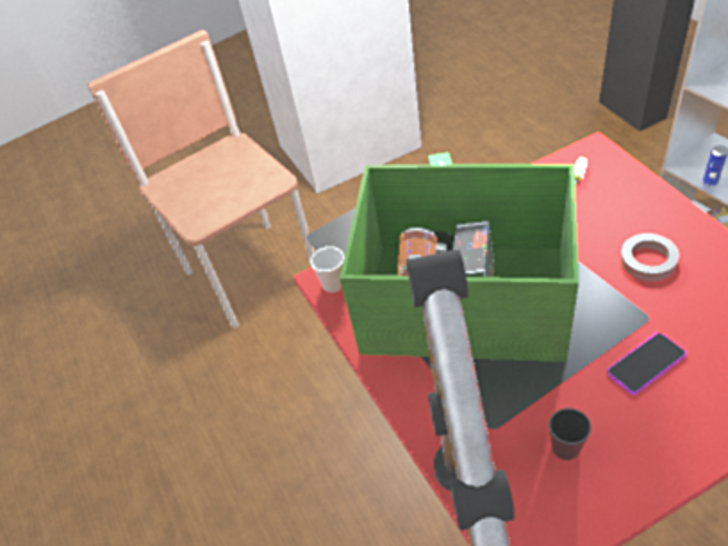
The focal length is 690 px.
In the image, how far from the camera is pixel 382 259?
152.3 cm

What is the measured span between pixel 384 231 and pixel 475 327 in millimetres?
363

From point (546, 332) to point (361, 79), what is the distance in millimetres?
1892

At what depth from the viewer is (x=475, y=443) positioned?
86.4 cm

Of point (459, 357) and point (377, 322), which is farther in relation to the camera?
point (377, 322)

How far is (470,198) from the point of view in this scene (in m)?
1.411

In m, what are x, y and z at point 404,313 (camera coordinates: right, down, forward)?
(0.074, 0.073, 1.244)

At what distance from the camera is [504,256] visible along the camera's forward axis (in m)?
1.480

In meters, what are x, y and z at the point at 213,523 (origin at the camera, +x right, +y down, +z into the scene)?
(-0.467, 0.777, 2.107)

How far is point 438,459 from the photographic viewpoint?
114.0 cm

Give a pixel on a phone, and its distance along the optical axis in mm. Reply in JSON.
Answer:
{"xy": [646, 363], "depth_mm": 1242}

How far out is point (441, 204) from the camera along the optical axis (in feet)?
4.701

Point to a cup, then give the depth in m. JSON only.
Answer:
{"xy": [329, 261], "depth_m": 1.490}

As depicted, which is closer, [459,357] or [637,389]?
[459,357]

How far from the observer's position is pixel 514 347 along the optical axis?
126.7 centimetres

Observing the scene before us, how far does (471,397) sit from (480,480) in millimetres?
108

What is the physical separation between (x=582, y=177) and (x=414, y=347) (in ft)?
2.012

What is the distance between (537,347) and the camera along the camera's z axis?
125.7 cm
